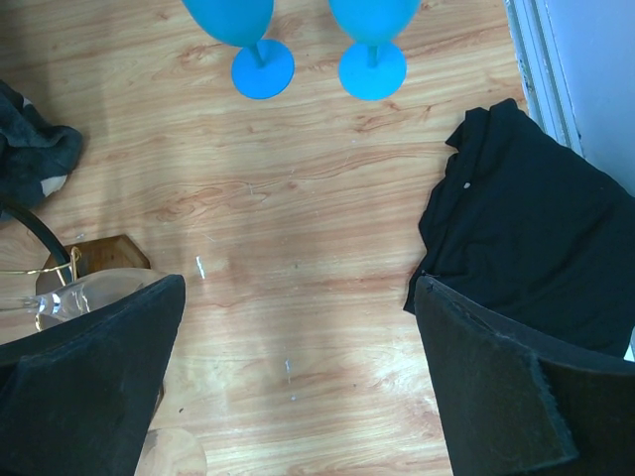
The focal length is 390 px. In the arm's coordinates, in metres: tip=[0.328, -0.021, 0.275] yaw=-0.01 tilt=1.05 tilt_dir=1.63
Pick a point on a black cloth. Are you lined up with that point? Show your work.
Black cloth: pixel (528, 228)
Going straight down, the gripper lands at: (338, 297)
Offset right in the picture ~ 0.176 m
Offset up in the picture ~ 0.061 m
Picture right, in the arm's axes = (cos(yaw), sin(yaw)) = (cos(-0.01), sin(-0.01)) = (1.000, -0.010)
Picture up, in the arm's axes = (-sin(yaw), cos(yaw)) = (0.010, 1.000)
Move = offset right * picture right + offset up * picture up = 0.176 * (1.000, -0.010) + 0.061 * (0.010, 1.000) = (0.177, 0.059) m
New position = tip + move = (0.328, -0.021) + (0.177, 0.059) = (0.505, 0.038) m
Length of the move = sqrt(0.177**2 + 0.059**2) = 0.187 m
Lined up (within 0.02 m)? 0.187 >= 0.02, so no
